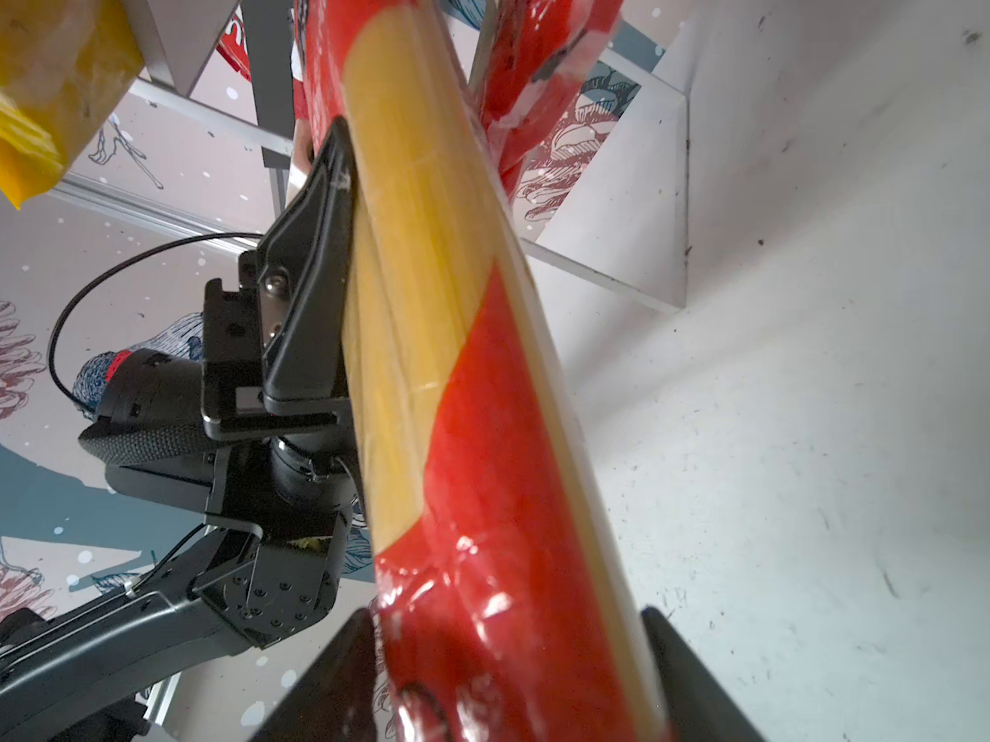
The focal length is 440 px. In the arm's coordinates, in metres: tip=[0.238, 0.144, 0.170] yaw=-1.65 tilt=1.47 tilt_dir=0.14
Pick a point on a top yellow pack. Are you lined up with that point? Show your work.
Top yellow pack: at (38, 66)
Going straight down, the gripper lands at: (954, 716)
Offset right in the picture ≈ 0.005 m (measured parallel to the ground, though from here the point appears left of the landing spot)
Offset up in the picture ≈ 0.142 m
Picture right, in the arm's axes = (cos(yaw), sin(yaw)) = (cos(-1.65), sin(-1.65)) = (-0.079, -0.997)
Picture up, in the arm's axes = (-sin(yaw), cos(yaw)) = (0.997, -0.079)
Move = offset right * picture right + offset up * picture up = 0.005 * (-0.079, -0.997) + 0.142 * (0.997, -0.079) = (0.141, -0.016) m
Target = tip + move = (0.238, 0.144) + (0.141, -0.016) = (0.379, 0.128) m
Distance to move = sqrt(0.141^2 + (-0.016)^2) = 0.142 m
Lined up (within 0.02 m)? 0.142 >= 0.02, so no
